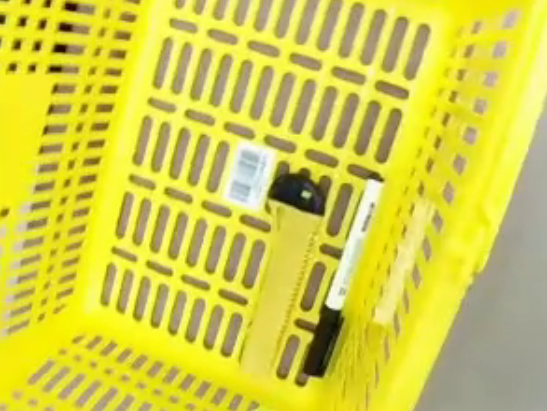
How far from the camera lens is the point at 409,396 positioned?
0.804 feet

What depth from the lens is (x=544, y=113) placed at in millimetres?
389

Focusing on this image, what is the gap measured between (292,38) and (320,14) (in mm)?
23

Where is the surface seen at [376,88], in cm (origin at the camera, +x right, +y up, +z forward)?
(6.3, 7.2, 40.7)

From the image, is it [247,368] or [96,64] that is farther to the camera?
[247,368]

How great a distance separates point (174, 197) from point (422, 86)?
0.18 m

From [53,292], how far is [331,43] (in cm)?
24.3

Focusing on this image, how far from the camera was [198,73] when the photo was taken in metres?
0.43

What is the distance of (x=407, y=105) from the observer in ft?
1.31

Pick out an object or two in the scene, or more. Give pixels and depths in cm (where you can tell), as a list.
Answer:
- yellow-and-black utility knife (280, 264): 42.3 cm
- white band (340, 281)

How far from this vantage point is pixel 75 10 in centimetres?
35.9

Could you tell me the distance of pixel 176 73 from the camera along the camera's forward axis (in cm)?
43.4

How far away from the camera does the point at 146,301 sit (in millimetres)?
466

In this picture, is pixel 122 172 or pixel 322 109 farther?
pixel 122 172

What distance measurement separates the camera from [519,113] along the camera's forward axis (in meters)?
0.21

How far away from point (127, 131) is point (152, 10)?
0.08 meters

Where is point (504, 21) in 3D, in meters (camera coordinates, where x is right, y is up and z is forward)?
(0.092, 0.075, 0.254)

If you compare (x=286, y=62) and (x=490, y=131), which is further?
(x=286, y=62)
